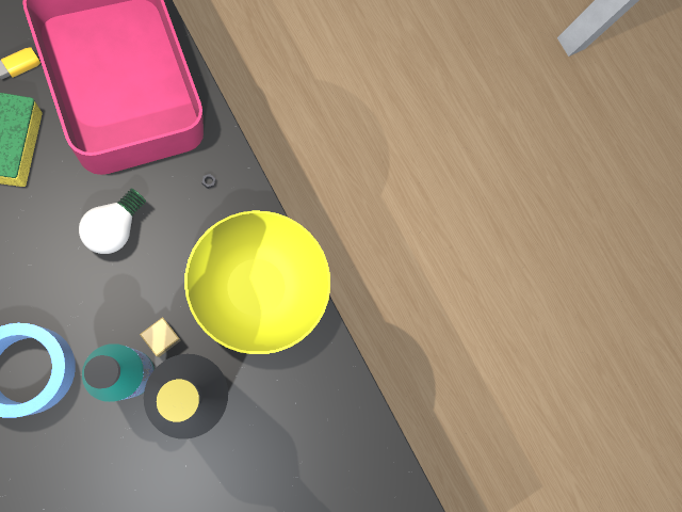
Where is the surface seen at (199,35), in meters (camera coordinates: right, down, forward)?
(-0.381, -0.593, 1.516)

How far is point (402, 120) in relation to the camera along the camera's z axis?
159.0 centimetres

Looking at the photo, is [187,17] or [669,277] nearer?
[187,17]

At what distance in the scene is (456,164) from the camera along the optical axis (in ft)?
5.235

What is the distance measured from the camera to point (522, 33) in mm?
1736

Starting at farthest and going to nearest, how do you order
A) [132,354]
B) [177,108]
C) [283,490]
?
1. [177,108]
2. [283,490]
3. [132,354]

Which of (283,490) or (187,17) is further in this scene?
(187,17)

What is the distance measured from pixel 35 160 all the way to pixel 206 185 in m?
0.217

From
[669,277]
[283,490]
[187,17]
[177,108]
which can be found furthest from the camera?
[669,277]

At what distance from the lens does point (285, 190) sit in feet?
4.841

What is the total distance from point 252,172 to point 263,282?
153 mm

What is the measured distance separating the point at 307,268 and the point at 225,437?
0.763 feet

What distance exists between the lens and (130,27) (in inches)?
30.36

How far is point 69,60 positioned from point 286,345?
0.477 m

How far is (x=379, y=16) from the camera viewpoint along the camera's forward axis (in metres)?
1.645

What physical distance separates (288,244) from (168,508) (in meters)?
0.347

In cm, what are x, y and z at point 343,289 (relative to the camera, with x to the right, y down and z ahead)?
(0.6, 8.6, 145.3)

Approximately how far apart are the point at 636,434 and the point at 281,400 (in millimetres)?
1226

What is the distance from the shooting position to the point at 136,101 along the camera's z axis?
751mm

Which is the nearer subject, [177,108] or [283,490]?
[283,490]

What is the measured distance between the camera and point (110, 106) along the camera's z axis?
2.435 feet

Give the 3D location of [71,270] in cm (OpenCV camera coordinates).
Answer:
(-33.4, 1.8, 69.2)

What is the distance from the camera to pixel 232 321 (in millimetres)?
710
